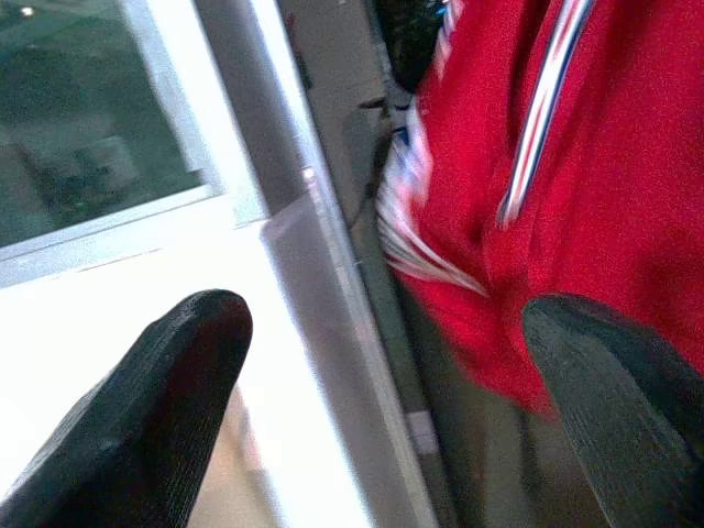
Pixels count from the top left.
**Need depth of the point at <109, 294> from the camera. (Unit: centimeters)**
30.9 cm

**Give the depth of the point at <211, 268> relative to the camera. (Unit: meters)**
0.279 m

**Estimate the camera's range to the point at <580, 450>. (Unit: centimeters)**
8.3 cm

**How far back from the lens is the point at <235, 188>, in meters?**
0.282 m

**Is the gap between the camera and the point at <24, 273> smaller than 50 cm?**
yes

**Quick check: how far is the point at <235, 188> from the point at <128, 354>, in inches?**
8.8 in

